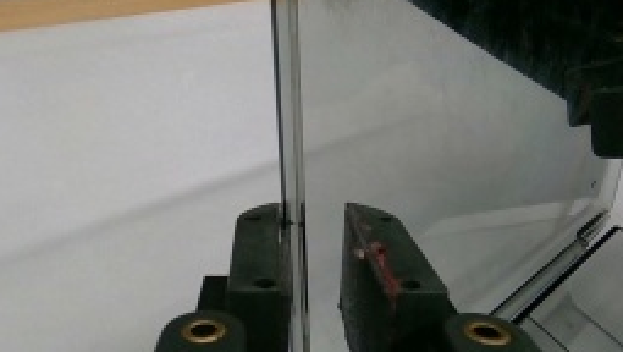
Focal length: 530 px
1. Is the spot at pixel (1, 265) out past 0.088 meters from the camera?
Yep.
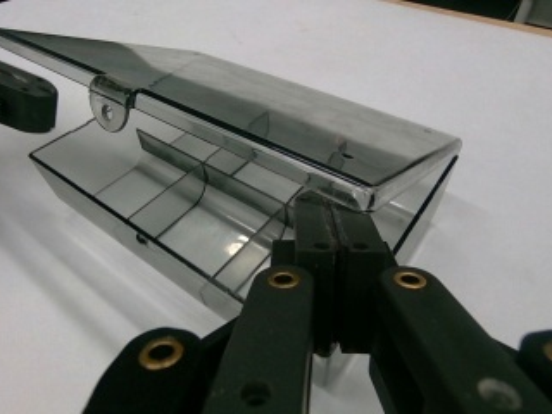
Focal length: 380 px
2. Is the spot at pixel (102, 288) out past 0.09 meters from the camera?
Yep.
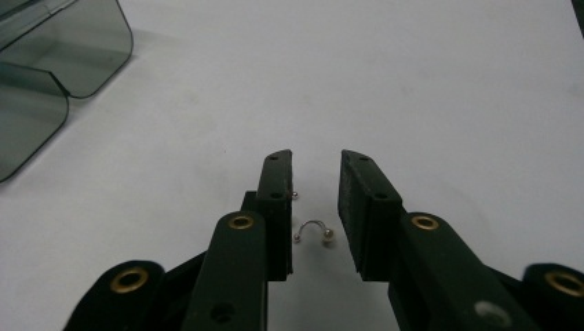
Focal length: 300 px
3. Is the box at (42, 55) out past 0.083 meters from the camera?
Yep.
